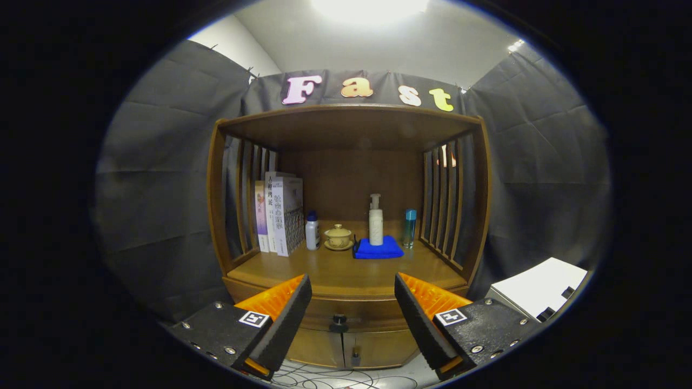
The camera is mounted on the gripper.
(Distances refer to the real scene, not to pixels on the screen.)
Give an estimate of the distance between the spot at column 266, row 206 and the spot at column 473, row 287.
137.6 cm.
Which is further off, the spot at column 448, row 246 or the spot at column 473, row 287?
The spot at column 473, row 287.
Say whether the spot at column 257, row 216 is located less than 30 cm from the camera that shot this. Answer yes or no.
No.
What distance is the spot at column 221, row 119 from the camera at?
26.4 cm.
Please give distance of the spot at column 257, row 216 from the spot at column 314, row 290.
29.0 cm.
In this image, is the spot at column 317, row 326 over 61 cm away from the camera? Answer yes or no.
No.
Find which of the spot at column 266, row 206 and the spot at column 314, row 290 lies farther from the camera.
The spot at column 266, row 206.
